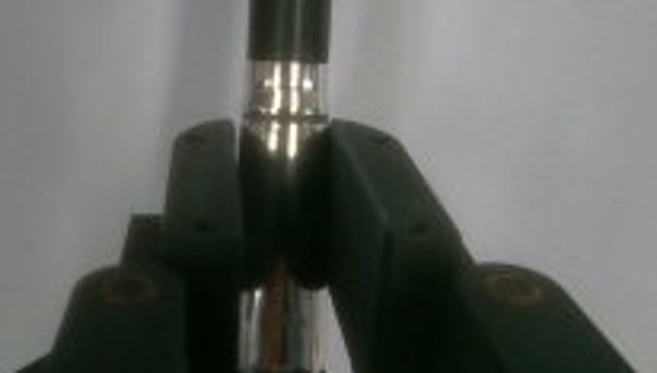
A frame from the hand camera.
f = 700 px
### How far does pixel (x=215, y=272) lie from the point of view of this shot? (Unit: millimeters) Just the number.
68

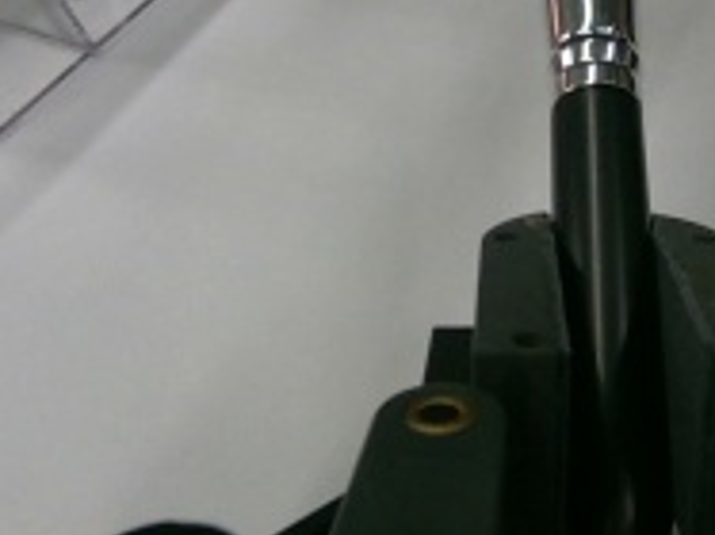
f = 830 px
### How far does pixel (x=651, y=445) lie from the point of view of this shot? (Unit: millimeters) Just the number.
80

